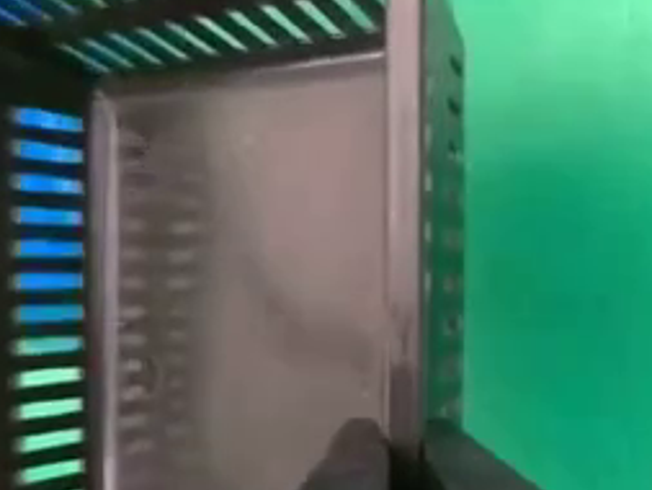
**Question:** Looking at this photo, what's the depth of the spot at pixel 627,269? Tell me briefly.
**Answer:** Its depth is about 17.7 centimetres.

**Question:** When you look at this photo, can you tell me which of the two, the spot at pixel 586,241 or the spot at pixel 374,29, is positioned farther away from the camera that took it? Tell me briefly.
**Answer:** The spot at pixel 586,241 is farther.

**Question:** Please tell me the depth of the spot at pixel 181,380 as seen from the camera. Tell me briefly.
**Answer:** It's roughly 16.9 centimetres from the lens.

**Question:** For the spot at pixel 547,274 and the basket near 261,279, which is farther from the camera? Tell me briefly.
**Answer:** the spot at pixel 547,274

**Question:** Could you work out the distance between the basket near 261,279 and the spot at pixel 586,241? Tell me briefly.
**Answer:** That's roughly 7.3 centimetres.

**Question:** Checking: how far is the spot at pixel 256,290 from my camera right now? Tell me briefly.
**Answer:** The spot at pixel 256,290 sits about 16.2 centimetres away.

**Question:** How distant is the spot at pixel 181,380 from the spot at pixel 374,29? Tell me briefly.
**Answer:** Somewhere around 7.8 centimetres.

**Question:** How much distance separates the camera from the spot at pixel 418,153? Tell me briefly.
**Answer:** Looks like 9.9 centimetres.

